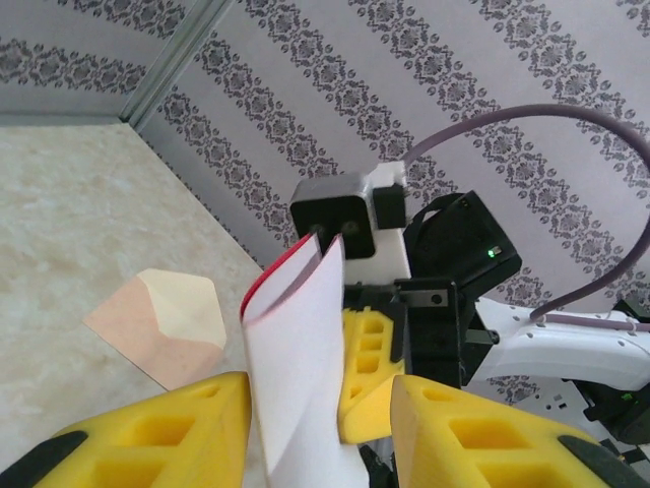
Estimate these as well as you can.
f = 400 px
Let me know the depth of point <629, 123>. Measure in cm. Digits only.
61.8
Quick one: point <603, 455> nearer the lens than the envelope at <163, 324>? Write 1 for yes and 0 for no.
1
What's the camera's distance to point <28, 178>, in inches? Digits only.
20.5
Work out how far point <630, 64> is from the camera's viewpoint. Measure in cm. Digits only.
59.6
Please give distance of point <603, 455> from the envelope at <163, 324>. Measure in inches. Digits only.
21.0
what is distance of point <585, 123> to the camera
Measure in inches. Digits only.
25.0
